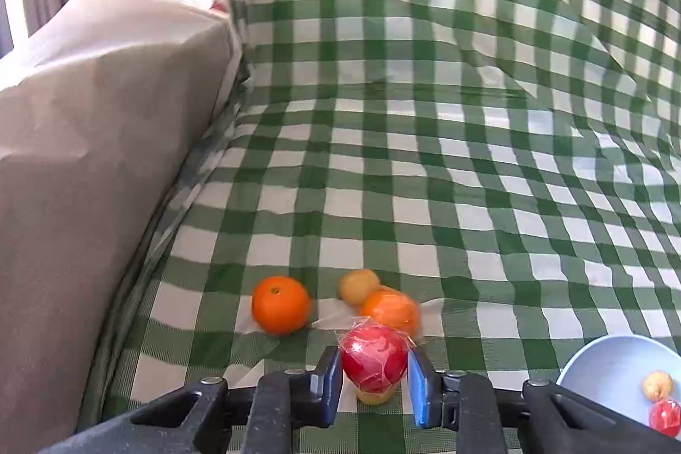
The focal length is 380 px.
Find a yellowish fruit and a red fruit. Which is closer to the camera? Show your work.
Yellowish fruit: pixel (358, 286), depth ≈ 25.2 cm
Red fruit: pixel (373, 356), depth ≈ 14.3 cm
Compare the depths: 14.3 < 25.2
Closer to the camera: red fruit
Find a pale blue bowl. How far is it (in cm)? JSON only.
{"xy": [607, 363], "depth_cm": 24.3}
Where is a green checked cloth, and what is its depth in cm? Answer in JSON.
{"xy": [438, 179], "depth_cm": 36.5}
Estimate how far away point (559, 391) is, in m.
0.086
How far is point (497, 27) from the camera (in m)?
0.415
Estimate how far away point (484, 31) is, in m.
0.417
